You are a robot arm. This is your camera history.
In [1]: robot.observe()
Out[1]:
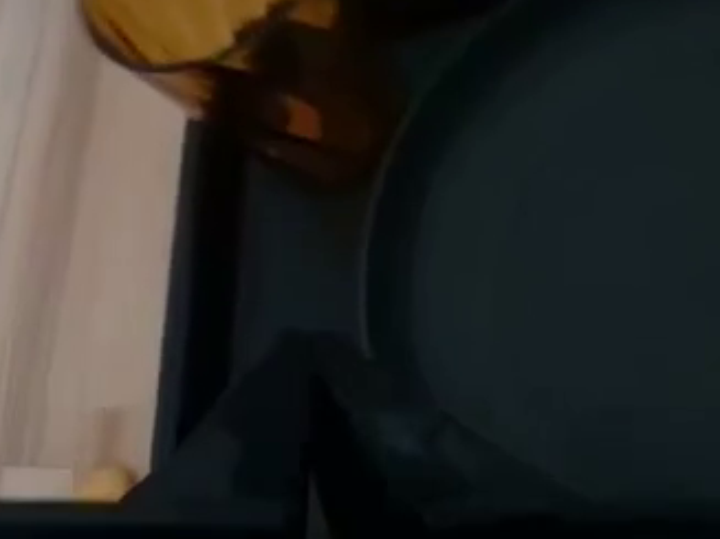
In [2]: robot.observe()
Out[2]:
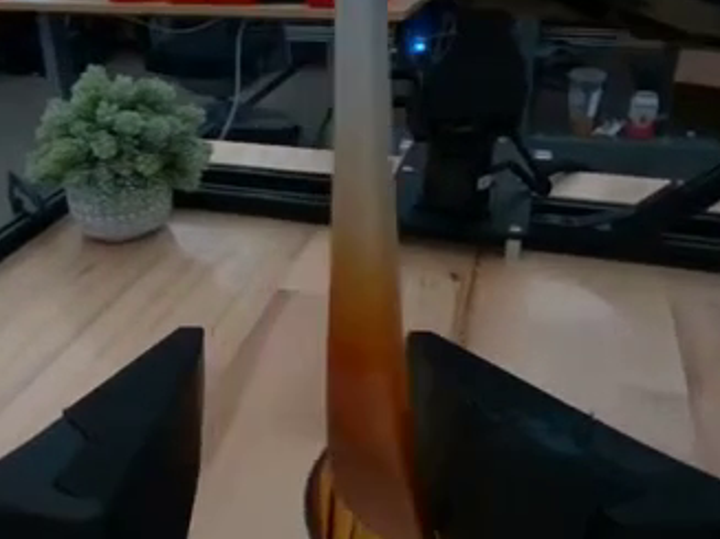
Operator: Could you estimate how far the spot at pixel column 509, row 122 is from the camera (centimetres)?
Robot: around 60.4 cm
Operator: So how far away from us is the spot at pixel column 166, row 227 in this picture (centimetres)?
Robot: around 65.6 cm
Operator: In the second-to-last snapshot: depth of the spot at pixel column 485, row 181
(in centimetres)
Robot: around 27.6 cm
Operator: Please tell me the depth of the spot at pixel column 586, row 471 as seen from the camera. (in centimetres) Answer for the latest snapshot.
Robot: around 7.0 cm
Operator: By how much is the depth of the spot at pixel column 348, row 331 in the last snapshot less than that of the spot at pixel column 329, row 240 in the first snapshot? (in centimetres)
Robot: 20.6 cm
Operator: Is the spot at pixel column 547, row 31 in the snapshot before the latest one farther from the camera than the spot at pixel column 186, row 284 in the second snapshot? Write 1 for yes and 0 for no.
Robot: 0
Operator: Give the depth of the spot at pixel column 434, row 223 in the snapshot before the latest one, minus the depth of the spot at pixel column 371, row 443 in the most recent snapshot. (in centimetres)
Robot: 18.0 cm
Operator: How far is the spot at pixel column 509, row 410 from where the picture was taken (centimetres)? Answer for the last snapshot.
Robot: around 8.2 cm
